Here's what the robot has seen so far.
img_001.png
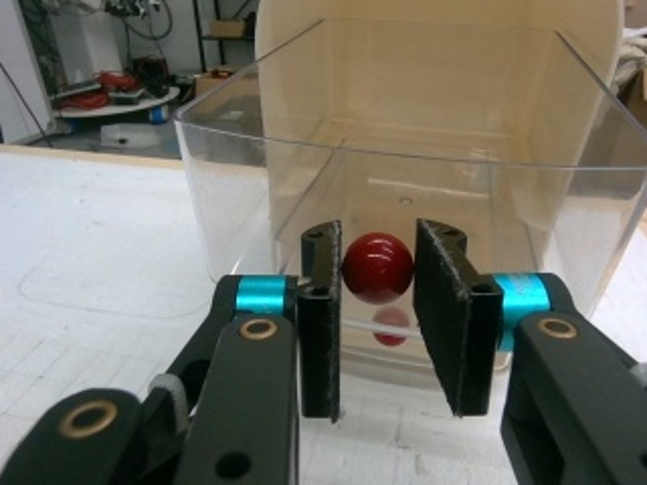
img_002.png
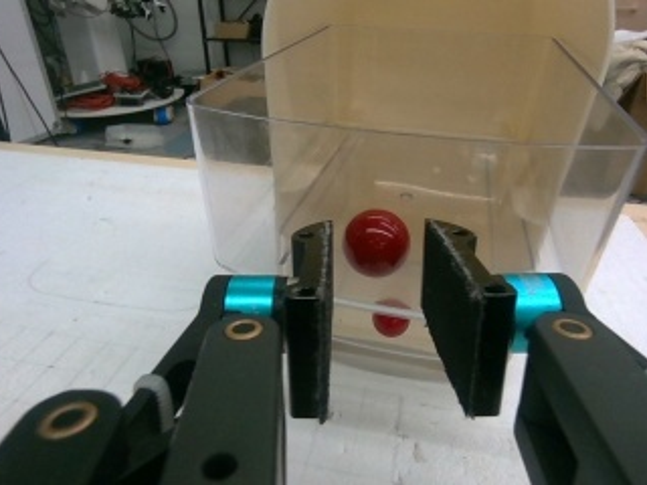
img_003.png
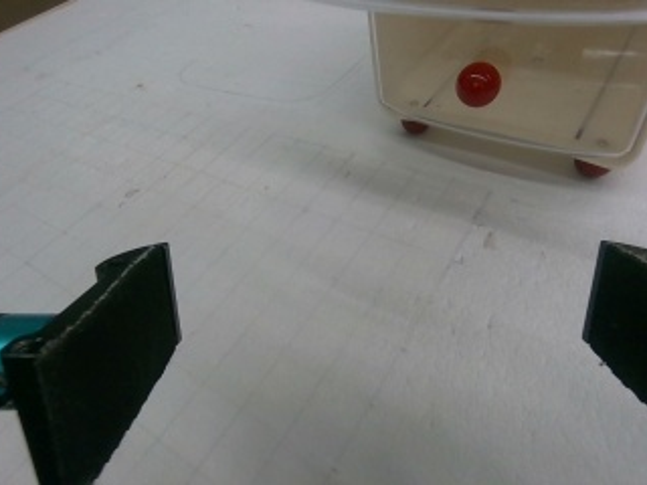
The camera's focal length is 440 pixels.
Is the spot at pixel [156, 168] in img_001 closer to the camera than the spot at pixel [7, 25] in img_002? yes
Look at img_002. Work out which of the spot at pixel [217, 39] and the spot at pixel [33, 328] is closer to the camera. the spot at pixel [33, 328]
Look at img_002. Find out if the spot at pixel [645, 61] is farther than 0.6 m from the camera yes
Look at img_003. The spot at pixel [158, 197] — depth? 0.249 m
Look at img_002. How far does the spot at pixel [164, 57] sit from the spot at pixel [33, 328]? 3.045 m
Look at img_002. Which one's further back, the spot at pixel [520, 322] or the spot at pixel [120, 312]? the spot at pixel [120, 312]
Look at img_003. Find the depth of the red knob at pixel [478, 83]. 0.168 m
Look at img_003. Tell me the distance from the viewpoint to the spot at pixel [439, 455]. 0.133 m
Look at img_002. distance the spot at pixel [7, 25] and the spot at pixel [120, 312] 2.324 m
